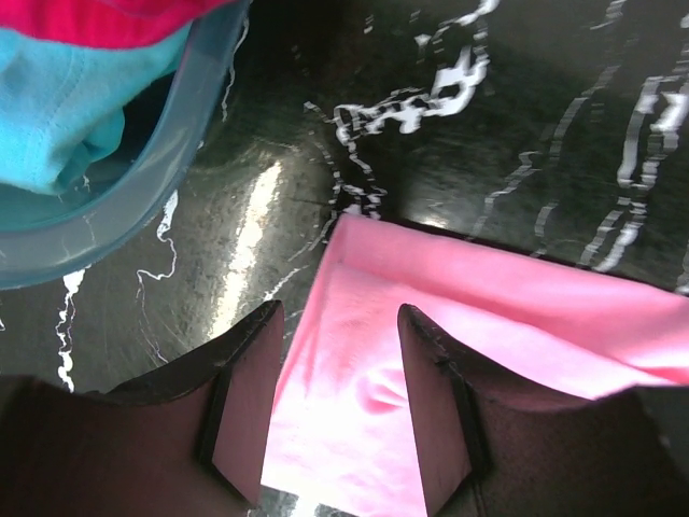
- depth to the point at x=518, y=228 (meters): 0.19
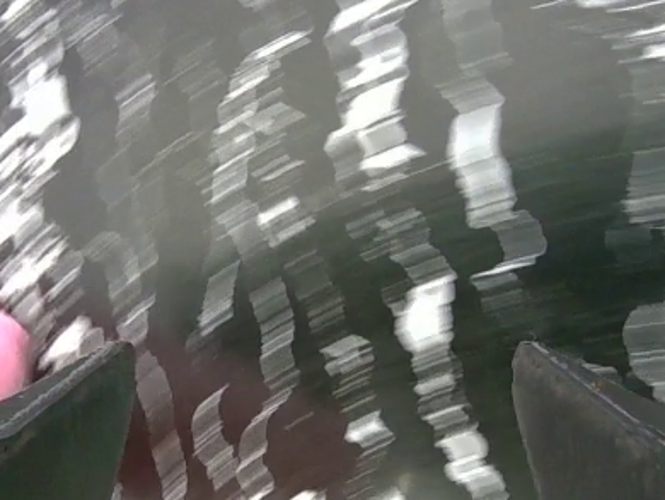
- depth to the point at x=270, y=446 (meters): 0.29
